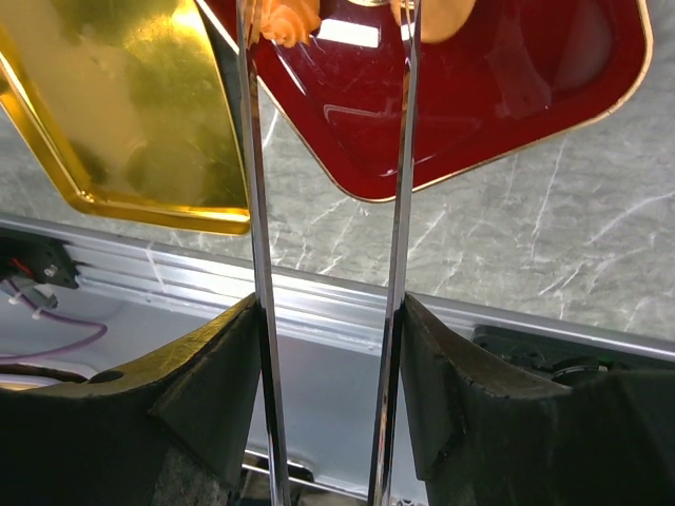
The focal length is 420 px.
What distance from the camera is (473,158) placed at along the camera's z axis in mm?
238

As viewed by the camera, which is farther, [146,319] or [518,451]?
[146,319]

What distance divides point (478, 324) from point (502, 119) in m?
0.183

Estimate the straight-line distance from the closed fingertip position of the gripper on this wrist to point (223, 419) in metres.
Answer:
0.061

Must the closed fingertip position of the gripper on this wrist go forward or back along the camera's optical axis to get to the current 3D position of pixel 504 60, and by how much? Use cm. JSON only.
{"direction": "forward", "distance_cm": 5.5}

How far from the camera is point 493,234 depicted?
28.1cm

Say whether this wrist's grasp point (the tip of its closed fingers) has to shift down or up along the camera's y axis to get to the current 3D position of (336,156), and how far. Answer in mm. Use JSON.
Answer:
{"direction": "up", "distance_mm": 77}

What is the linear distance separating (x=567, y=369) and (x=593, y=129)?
0.660 feet

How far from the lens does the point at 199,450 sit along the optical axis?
0.083 m

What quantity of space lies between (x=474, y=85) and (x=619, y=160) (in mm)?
92

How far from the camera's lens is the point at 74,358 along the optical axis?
1.983ft

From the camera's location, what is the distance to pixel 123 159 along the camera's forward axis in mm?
315

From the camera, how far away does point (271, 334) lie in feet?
0.473

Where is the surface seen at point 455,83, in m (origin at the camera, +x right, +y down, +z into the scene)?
(0.058, -0.088, 0.218)

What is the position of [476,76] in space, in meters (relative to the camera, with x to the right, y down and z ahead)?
(0.068, -0.090, 0.213)

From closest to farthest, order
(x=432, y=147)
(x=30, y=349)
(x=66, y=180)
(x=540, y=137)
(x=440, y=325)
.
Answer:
(x=440, y=325) → (x=540, y=137) → (x=432, y=147) → (x=66, y=180) → (x=30, y=349)

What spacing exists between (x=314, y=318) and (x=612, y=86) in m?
0.293

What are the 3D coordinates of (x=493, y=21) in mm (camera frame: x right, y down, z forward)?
(70, -108, 194)

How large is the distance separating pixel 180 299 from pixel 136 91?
227 mm

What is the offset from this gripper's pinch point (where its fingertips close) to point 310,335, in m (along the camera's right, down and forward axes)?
(-0.030, 0.067, 0.268)

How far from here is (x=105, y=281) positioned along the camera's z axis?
0.443 meters

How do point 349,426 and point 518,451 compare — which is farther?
point 349,426

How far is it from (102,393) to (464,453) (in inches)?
2.15

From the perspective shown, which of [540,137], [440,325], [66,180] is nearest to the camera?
[440,325]

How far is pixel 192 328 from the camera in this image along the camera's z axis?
18.30 inches

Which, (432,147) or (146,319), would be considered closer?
(432,147)

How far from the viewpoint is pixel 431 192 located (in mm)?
270
